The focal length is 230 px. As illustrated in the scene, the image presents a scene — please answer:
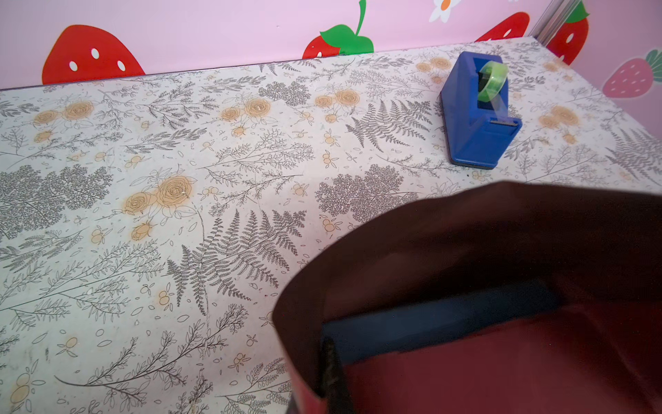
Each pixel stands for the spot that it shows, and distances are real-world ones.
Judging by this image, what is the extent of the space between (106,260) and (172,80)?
0.29 metres

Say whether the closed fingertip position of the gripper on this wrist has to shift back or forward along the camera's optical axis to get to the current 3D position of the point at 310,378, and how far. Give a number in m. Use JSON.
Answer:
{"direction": "back", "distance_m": 0.024}

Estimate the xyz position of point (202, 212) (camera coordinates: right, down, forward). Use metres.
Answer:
(-0.141, -0.005, 0.275)

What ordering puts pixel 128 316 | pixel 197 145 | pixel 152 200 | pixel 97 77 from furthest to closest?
pixel 97 77 > pixel 197 145 > pixel 152 200 > pixel 128 316

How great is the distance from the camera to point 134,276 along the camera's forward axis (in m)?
0.24

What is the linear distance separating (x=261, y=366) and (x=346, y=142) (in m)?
0.28

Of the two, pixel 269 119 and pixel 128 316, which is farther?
pixel 269 119

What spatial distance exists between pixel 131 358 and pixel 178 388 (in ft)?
0.17

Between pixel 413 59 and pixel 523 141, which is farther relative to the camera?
pixel 413 59

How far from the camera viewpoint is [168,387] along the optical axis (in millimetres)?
196

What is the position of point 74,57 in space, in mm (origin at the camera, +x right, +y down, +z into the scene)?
(-398, -245, 375)

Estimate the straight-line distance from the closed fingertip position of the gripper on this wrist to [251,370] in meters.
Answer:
0.15

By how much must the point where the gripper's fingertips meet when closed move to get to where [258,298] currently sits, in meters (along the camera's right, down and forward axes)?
(-0.062, 0.025, 0.139)

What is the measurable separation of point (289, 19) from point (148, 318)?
469 millimetres

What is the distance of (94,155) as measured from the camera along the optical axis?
308 millimetres

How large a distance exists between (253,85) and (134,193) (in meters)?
0.24

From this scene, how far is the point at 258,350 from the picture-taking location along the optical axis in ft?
0.70

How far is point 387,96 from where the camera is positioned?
391 millimetres

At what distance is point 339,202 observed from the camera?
0.948 feet

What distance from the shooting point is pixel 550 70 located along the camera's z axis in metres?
0.45

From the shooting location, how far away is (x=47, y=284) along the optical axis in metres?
0.23

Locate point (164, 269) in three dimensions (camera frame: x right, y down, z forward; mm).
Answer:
(-163, 51, 242)

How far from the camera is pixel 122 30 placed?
36.5 cm

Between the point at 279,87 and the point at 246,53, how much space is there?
11.5cm

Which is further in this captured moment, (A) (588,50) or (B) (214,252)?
(A) (588,50)

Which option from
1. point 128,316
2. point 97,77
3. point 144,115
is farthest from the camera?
point 97,77

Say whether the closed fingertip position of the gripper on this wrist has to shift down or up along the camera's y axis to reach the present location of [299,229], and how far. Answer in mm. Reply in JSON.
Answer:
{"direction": "up", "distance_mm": 37}
